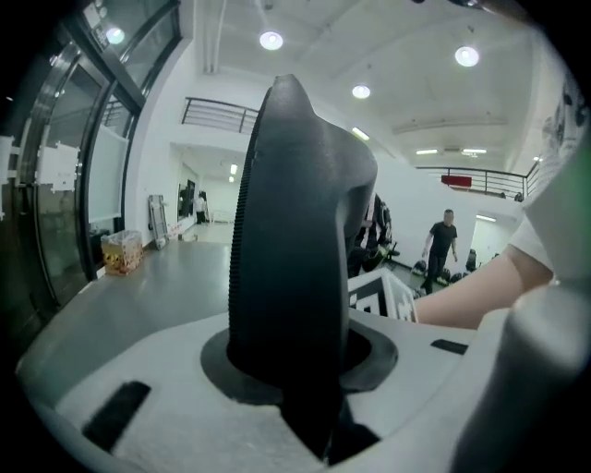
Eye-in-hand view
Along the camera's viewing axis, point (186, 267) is 6 ft out.
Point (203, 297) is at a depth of 5 ft.
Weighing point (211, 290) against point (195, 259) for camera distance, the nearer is point (211, 290).
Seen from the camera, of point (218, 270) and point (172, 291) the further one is point (218, 270).
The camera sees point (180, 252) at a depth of 8 ft.
